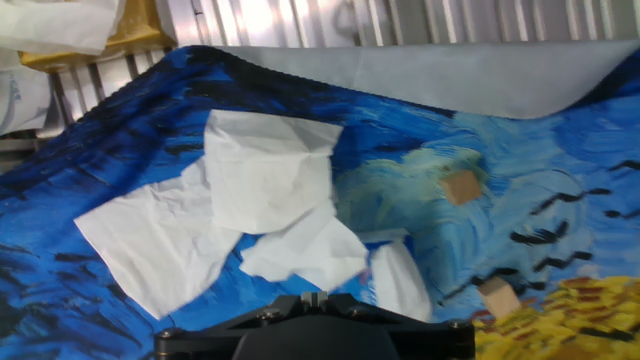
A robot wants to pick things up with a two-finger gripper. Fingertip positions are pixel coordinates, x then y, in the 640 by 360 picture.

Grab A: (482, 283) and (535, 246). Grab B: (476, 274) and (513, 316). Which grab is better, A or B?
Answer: B

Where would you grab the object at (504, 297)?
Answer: [[474, 307], [515, 283]]

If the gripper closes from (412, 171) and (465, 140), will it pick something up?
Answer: No

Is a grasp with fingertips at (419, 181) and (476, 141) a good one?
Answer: No

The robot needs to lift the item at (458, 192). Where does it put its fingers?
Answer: [[435, 196], [478, 175]]

